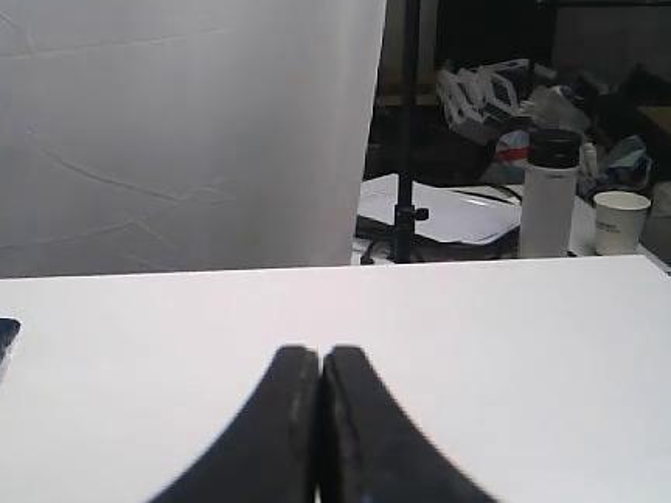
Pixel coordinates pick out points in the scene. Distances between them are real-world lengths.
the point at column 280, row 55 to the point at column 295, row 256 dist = 28 cm.
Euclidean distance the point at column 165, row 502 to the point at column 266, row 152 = 97 cm.
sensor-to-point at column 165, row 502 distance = 7 cm.
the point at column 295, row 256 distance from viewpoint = 108 cm.
